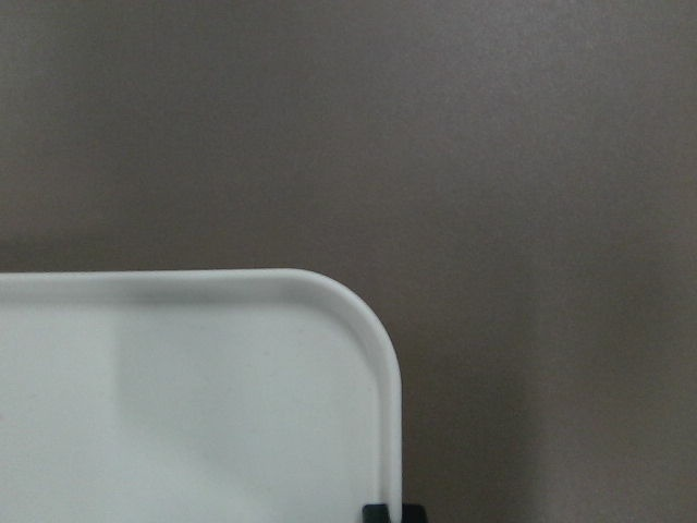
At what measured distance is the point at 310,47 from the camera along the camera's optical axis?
7.63 inches

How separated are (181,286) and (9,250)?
0.082 metres

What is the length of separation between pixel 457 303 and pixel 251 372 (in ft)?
0.258

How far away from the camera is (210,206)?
195 millimetres

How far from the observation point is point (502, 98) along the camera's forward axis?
7.26 inches

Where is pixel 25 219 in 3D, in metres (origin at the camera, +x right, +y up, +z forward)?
(-0.132, 0.016, 0.205)

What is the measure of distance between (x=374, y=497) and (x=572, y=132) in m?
0.145

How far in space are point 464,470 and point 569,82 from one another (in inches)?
5.68

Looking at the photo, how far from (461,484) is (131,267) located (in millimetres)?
148

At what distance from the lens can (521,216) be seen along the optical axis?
182 mm

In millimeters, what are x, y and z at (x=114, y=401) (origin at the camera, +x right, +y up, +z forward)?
(-87, -53, 186)

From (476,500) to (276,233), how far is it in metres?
0.121

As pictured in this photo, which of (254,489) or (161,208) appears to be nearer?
(254,489)

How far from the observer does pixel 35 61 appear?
0.208 meters

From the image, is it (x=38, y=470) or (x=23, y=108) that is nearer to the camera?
(x=38, y=470)

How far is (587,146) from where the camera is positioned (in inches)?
7.09

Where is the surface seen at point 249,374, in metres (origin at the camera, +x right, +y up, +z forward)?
(-0.036, -0.041, 0.181)

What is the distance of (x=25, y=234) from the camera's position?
20.5 cm

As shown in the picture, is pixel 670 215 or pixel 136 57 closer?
pixel 670 215

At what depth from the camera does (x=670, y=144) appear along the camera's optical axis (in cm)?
17.7

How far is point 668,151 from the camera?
177mm
